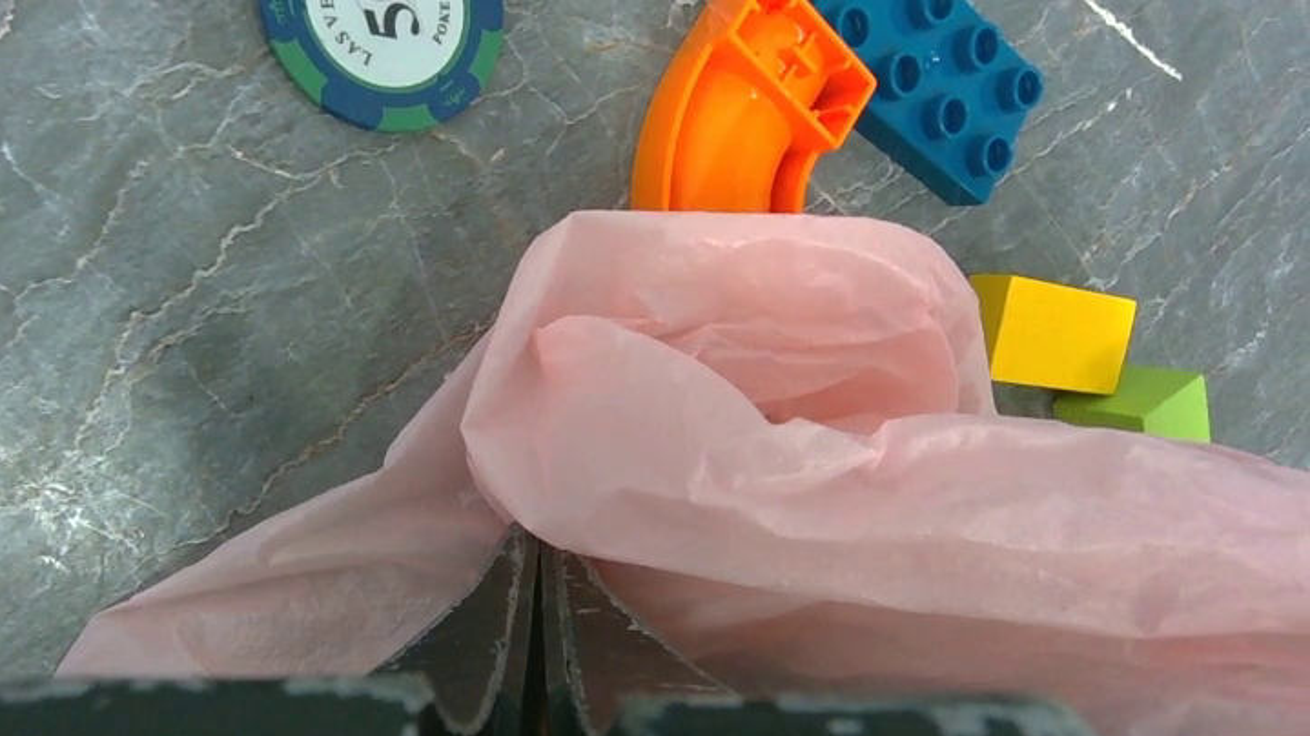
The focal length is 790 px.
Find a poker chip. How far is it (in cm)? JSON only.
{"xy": [385, 46], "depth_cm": 12.8}
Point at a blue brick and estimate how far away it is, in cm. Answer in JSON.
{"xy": [933, 81], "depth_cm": 16.5}
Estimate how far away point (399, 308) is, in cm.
14.2
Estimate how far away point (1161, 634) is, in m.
0.10
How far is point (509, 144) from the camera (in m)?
0.14
